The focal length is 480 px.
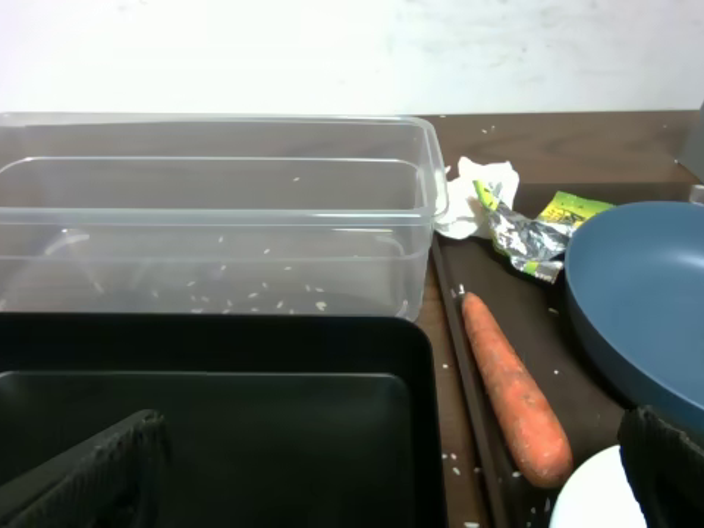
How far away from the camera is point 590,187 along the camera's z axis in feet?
1.470

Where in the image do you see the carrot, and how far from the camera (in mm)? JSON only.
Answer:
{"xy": [512, 404], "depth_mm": 238}

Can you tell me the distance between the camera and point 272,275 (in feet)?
0.935

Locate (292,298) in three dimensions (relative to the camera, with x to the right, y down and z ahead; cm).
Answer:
(-3.6, 2.1, 29.8)

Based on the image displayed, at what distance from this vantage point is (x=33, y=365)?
0.297 metres

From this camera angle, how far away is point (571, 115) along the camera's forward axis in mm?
593

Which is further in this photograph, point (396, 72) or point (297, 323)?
point (396, 72)

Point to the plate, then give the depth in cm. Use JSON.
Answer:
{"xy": [688, 316], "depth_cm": 30.8}

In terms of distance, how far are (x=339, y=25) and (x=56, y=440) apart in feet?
1.548

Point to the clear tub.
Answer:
[189,219]

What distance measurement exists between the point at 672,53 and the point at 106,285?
667 millimetres

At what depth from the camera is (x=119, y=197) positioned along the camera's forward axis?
402 millimetres

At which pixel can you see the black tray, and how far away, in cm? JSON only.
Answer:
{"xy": [189, 426], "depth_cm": 26.4}

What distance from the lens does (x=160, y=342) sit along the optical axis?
284mm

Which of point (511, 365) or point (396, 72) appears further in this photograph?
point (396, 72)

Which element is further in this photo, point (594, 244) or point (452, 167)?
point (452, 167)

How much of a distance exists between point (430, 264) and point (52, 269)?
0.796 ft

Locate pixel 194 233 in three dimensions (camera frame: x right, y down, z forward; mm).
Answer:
(-84, -16, 266)

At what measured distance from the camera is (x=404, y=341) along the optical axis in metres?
0.268

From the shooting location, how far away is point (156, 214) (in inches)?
10.06

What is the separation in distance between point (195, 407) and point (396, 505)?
124 millimetres
